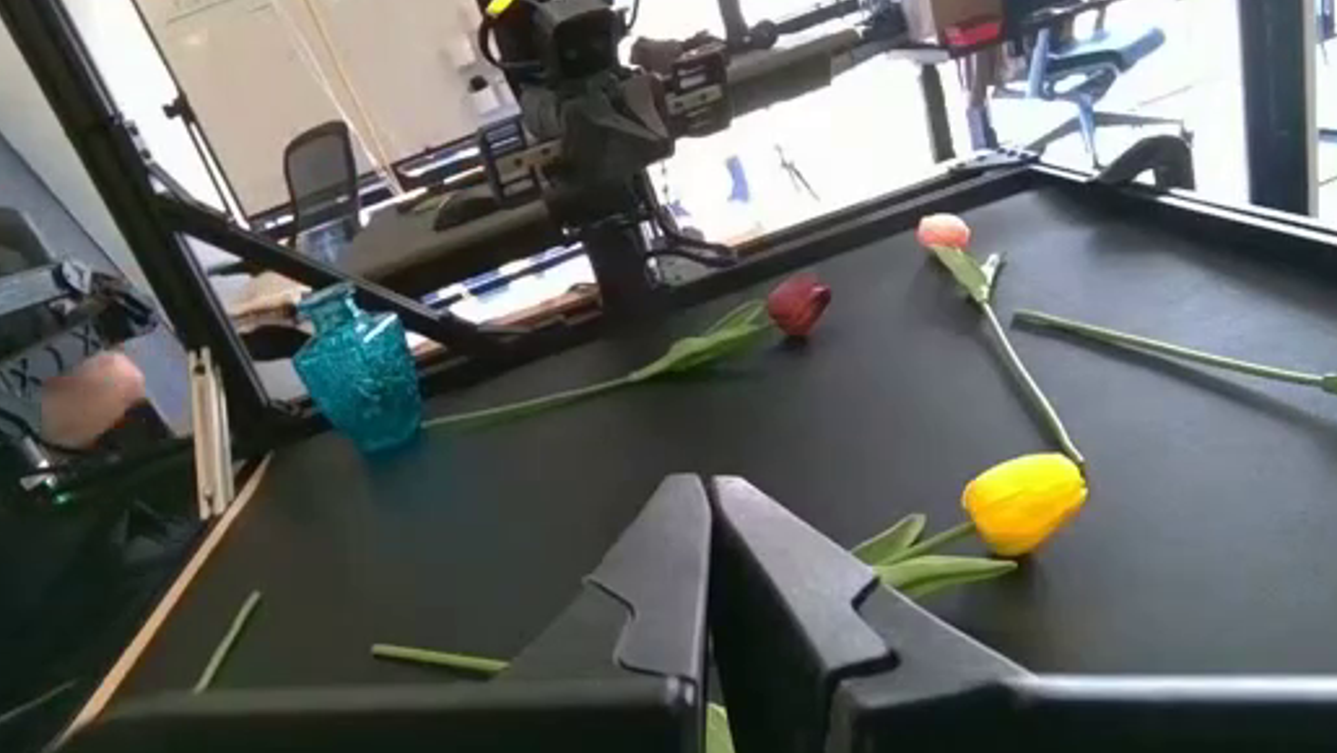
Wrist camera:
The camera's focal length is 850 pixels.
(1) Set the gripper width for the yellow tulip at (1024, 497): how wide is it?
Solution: 33 mm
